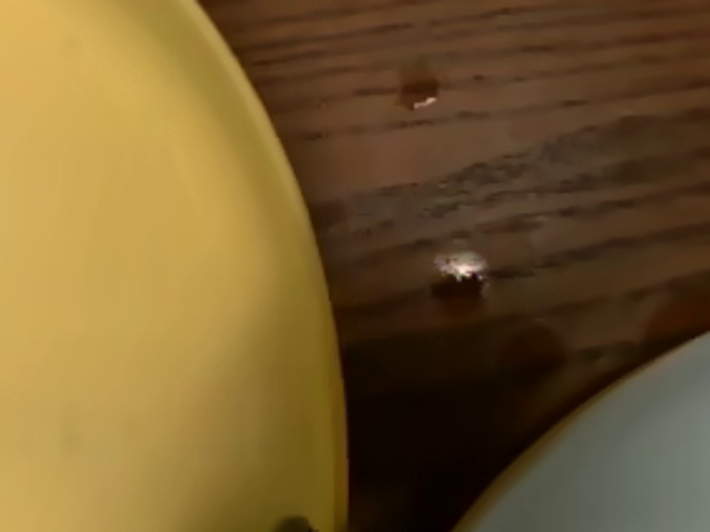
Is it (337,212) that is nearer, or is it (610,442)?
(610,442)

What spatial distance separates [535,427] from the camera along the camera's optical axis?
0.421ft

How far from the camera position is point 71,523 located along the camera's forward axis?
12.4 cm

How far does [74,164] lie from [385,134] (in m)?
0.05

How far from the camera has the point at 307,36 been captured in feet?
0.45

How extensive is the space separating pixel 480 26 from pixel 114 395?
0.08 meters

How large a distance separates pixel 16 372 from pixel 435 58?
85mm

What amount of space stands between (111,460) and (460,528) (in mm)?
53

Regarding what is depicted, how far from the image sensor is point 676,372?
11.7 centimetres

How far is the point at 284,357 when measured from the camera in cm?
11.9

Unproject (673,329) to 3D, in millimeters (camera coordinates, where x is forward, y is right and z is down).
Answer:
(129, 50, 10)

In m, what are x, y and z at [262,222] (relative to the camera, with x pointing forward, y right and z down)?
(0.125, -0.014, -0.007)

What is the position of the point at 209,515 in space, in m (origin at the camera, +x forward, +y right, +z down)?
(0.119, -0.021, 0.037)

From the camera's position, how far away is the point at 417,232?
0.438 feet

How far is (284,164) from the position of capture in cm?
13.1

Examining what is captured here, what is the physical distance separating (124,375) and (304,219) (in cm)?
3.7

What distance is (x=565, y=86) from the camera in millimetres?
134

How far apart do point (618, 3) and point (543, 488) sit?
0.08m

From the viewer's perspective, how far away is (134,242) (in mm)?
127
